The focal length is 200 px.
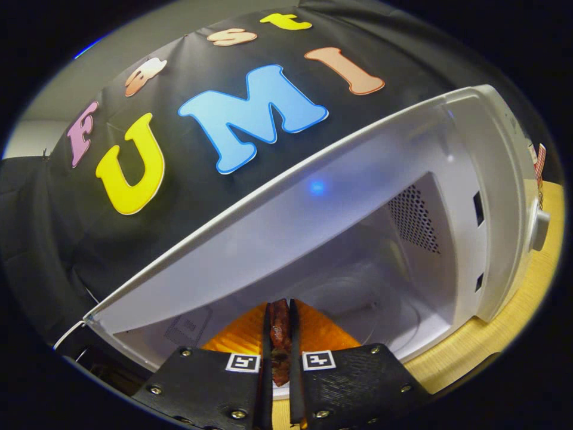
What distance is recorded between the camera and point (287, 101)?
0.428 m

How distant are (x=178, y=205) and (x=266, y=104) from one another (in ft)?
1.232

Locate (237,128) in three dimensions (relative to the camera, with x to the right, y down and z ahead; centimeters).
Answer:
(-11.9, -24.9, 43.2)

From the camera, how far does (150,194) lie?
0.445m

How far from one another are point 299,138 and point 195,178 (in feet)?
0.918

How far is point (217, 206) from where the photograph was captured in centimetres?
45.4

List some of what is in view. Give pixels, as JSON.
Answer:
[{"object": "microwave door", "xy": [250, 239]}, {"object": "vent grille", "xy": [413, 218]}, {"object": "wooden desk", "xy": [514, 311]}, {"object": "knob", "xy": [539, 230]}]

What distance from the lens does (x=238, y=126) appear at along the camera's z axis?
17.00 inches

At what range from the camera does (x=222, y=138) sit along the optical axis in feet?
1.425

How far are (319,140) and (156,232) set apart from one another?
0.514 metres

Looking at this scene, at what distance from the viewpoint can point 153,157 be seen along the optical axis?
0.435 m

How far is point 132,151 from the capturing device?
43.1 centimetres

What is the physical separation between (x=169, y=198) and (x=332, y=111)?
497 mm

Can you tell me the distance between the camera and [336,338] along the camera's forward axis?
0.079 m

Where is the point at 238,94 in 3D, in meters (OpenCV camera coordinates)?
(-0.126, -0.378, 0.422)
